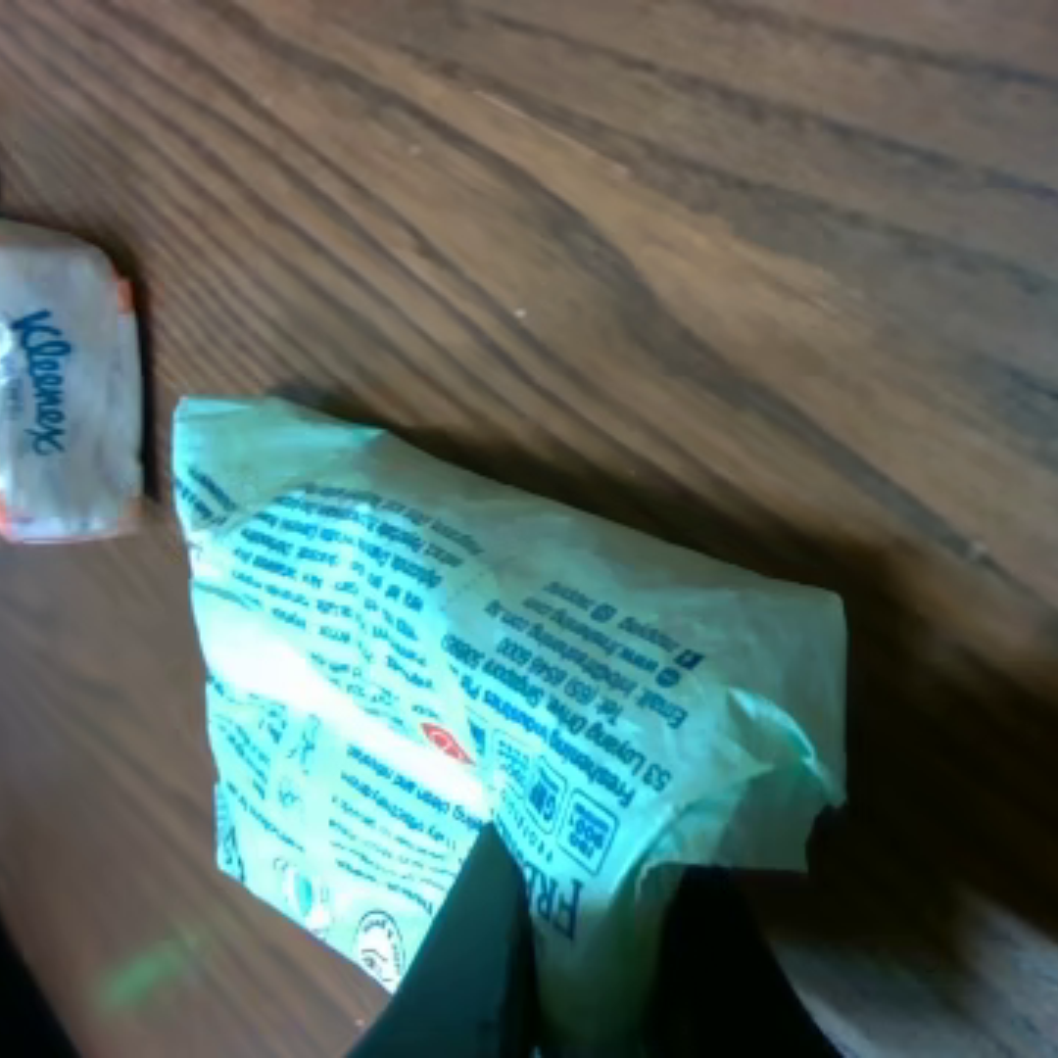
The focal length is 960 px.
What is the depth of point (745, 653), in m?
0.08
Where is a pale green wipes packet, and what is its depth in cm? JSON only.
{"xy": [495, 662], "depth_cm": 8.8}
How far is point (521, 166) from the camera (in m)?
0.11
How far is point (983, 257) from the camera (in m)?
0.08
